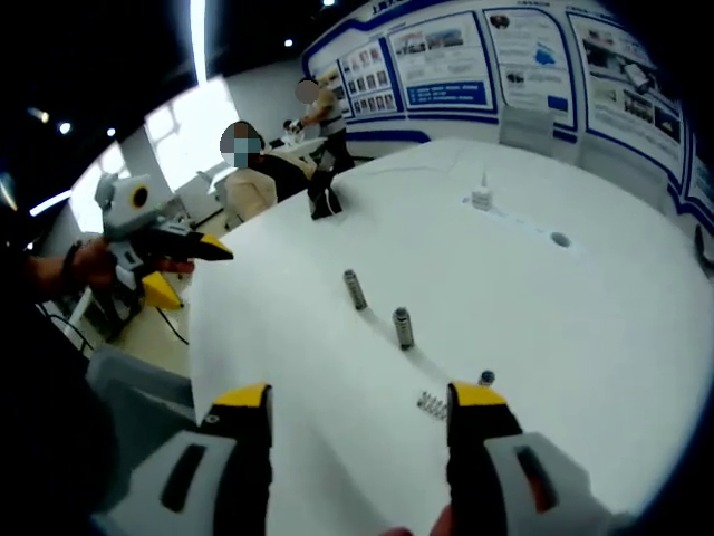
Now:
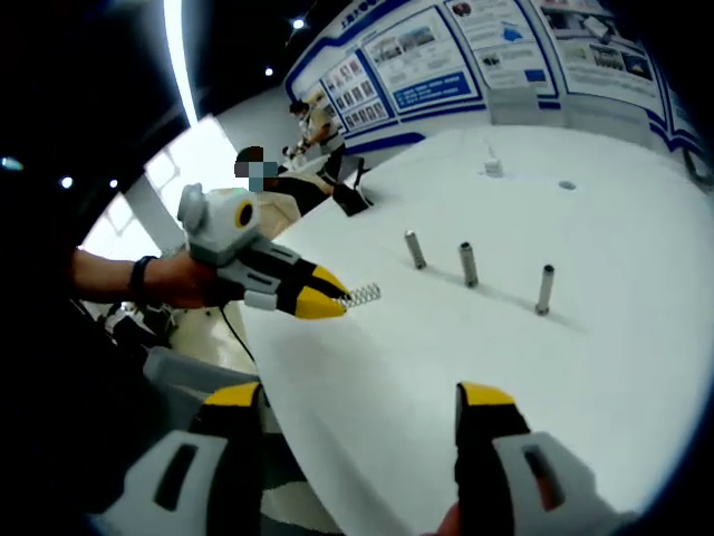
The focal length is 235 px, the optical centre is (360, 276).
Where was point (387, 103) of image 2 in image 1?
[399, 96]
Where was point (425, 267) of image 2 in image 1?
[365, 309]
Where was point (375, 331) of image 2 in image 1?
[293, 371]
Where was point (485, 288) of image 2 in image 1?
[418, 354]
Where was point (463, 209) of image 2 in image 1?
[431, 243]
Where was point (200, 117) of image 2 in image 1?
[209, 77]
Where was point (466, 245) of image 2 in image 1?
[403, 312]
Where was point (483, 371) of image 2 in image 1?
[383, 452]
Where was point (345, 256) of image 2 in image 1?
[293, 269]
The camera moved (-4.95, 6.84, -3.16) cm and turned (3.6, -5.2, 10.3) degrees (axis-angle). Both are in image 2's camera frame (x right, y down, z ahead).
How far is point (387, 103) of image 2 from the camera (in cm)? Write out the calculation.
Same point in image 1: (399, 96)
Lens distortion: too large to triangulate
Depth: about 227.8 cm
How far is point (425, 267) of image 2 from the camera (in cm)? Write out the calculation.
Same point in image 1: (365, 309)
Lens distortion: small
Corrected for the turn = (365, 309) rotated by (-3.6, 5.2, -10.3) degrees = (394, 321)
Disparity in y = 321 - 267 = 54 px
Pixels from centre = 321 - 276 = 45 px
Depth = (focal length * move down - pixels from centre * move ahead) / disparity = (235 * 6.84 - 45 * (-3.16)) / 54 = (1607.4 - (-142.2)) / 54 = 1749.6 / 54 = 32.4 cm
